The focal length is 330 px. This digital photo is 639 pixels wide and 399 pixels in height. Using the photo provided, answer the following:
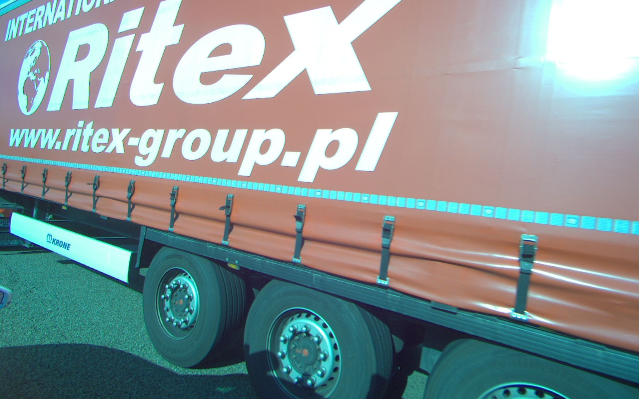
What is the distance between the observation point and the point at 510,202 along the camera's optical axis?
1.89 m

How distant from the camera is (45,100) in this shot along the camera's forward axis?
425cm

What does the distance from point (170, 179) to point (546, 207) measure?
109 inches

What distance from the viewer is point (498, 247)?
1.53 meters

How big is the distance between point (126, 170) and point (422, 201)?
275 centimetres

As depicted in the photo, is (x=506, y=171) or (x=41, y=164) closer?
(x=506, y=171)

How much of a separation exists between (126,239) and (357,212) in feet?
9.84

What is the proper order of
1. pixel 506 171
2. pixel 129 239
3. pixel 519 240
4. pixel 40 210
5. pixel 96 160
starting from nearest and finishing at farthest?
1. pixel 506 171
2. pixel 519 240
3. pixel 96 160
4. pixel 129 239
5. pixel 40 210

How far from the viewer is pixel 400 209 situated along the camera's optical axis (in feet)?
6.22

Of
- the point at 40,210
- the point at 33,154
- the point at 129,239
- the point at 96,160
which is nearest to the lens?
the point at 96,160

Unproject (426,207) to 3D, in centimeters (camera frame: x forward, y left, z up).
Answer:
(206, -66, 0)

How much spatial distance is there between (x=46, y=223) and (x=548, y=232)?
636 centimetres

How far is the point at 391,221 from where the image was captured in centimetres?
226

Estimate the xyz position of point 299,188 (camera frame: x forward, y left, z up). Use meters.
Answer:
(2.13, 0.14, 0.13)

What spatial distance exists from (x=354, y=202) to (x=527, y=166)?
2.91 ft

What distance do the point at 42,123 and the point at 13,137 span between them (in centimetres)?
86

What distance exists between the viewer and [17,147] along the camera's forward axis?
4612 mm

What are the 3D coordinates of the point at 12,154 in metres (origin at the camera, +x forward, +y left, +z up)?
(4.66, 4.38, 0.74)

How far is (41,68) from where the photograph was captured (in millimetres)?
4408

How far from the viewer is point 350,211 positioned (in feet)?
7.87

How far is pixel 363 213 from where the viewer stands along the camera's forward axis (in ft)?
7.57

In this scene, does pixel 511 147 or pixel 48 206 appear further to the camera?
pixel 48 206

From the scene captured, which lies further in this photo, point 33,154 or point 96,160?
point 33,154
